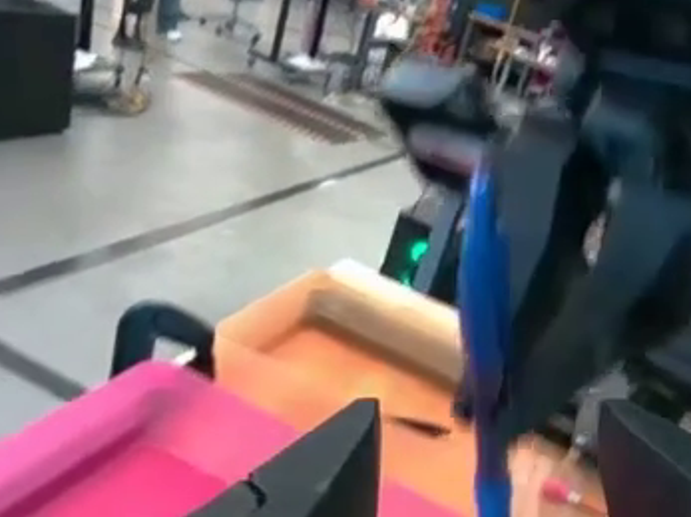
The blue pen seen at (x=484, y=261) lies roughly 3 centimetres from the fingertips.
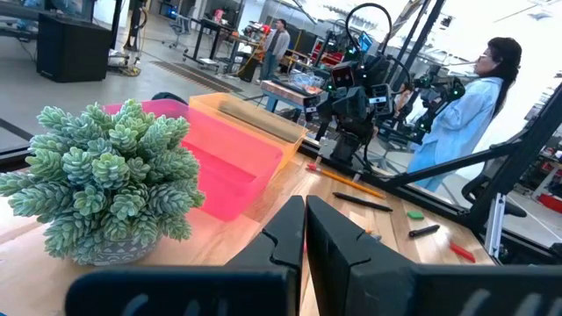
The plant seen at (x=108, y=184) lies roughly 15 centimetres from the fingertips.
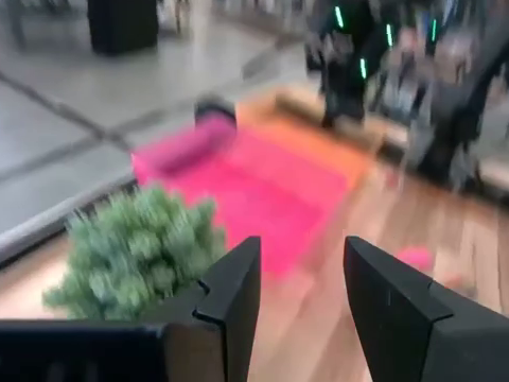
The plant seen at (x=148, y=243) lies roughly 17 centimetres from the fingertips.
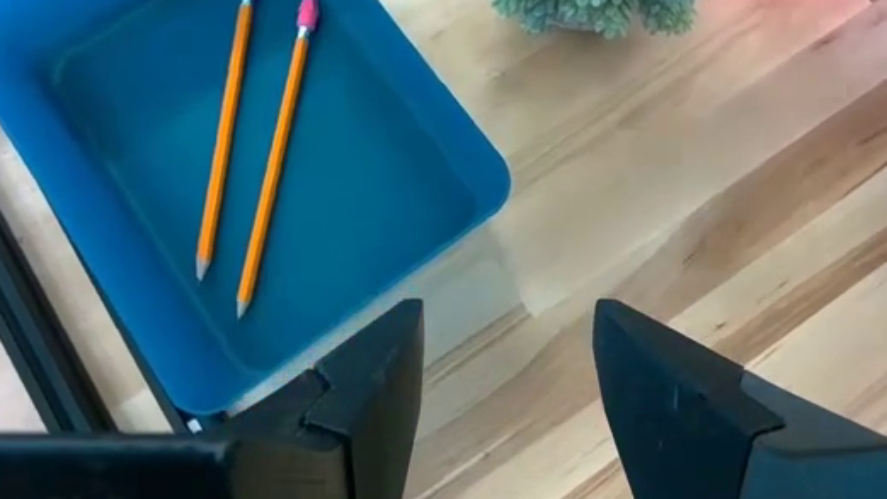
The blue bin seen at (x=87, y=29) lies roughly 36 centimetres from the fingertips.
